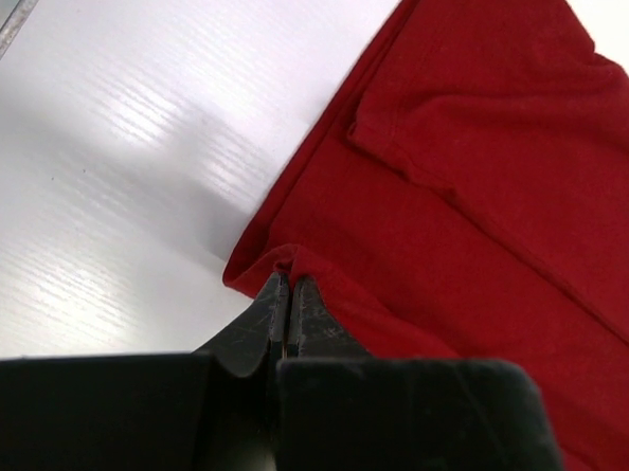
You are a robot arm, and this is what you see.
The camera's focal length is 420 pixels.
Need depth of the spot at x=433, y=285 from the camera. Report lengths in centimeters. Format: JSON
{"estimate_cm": 24.9}
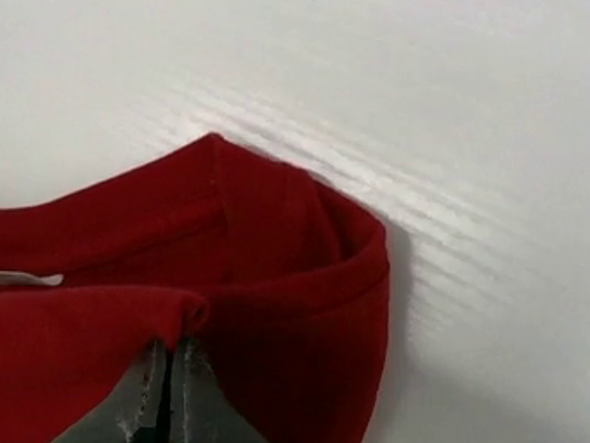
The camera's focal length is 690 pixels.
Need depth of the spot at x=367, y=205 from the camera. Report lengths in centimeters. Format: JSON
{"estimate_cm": 19.2}
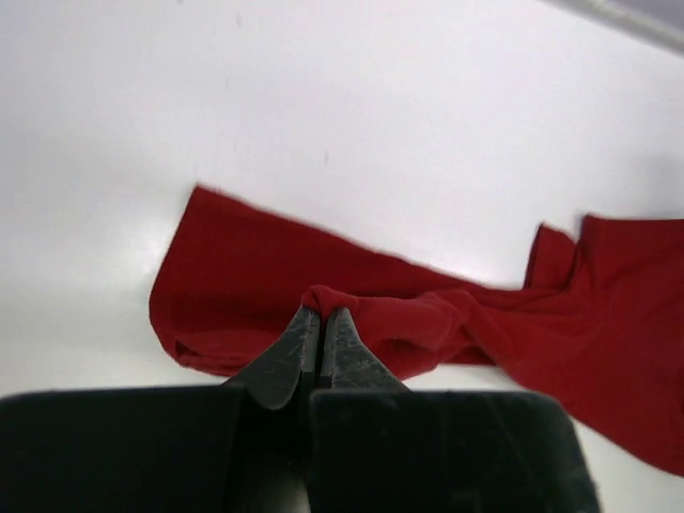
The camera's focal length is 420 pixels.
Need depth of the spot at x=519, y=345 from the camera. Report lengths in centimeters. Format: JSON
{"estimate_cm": 40.8}
